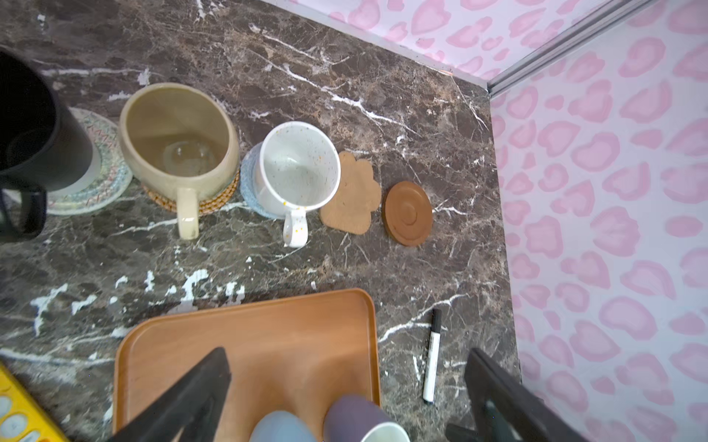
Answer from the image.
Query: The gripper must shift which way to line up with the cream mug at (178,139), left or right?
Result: left
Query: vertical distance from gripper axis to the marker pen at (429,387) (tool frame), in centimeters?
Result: 33.1 centimeters down
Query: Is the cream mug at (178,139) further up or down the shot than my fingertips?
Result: up
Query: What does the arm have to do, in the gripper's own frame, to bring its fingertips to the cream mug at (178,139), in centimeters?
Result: 19.4 centimeters left, then 3.7 centimeters up, then 24.5 centimeters forward
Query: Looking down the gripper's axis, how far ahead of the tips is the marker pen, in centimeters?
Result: about 19.0 centimeters
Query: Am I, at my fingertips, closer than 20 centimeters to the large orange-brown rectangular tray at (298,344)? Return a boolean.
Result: false
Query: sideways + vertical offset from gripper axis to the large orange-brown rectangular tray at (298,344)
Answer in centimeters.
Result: 5.9 centimeters left, then 20.4 centimeters down
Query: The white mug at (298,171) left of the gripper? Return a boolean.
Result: true
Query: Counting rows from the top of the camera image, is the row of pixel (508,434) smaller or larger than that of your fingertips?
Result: larger
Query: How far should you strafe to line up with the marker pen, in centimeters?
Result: 14.5 centimeters right
